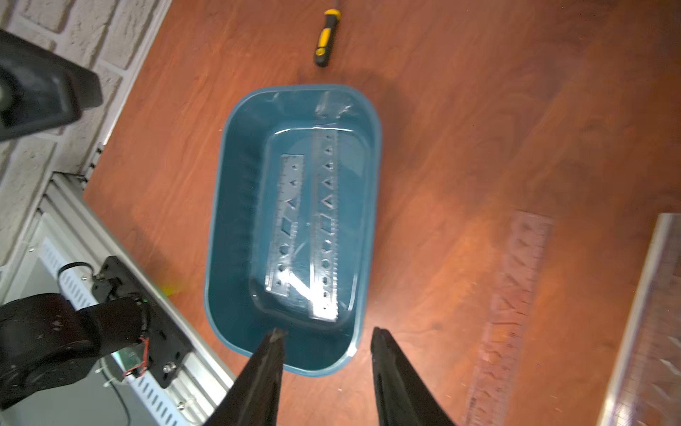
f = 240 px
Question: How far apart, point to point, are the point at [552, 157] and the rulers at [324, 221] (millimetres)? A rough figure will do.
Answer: 226

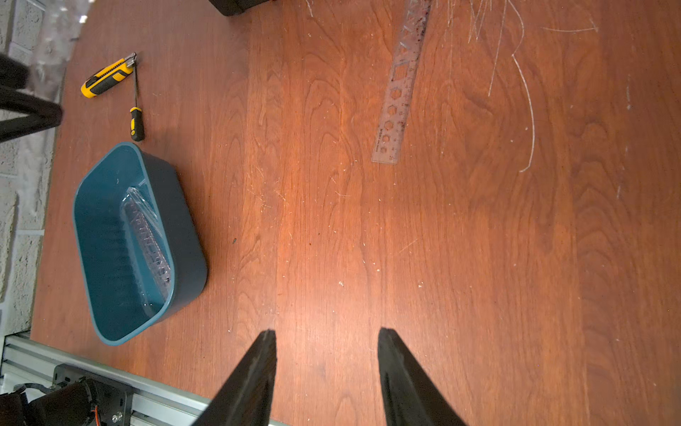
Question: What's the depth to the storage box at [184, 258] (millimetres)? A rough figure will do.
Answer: 306

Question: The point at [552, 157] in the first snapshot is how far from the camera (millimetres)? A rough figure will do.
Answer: 219

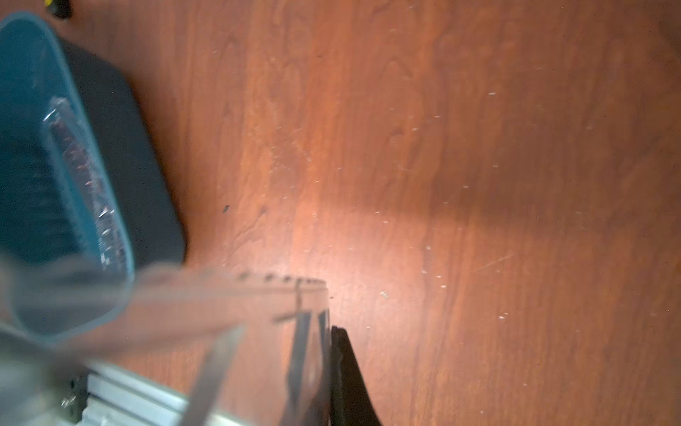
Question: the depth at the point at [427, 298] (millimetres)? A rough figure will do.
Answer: 192

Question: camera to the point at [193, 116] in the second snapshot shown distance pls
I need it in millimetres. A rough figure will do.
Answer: 379

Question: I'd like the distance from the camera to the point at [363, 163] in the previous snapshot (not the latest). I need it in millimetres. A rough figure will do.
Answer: 285

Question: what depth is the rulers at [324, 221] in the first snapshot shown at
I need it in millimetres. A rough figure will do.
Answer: 272

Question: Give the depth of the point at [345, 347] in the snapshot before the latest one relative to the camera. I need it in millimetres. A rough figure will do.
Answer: 272

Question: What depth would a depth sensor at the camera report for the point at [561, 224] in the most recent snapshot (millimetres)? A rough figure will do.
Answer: 168

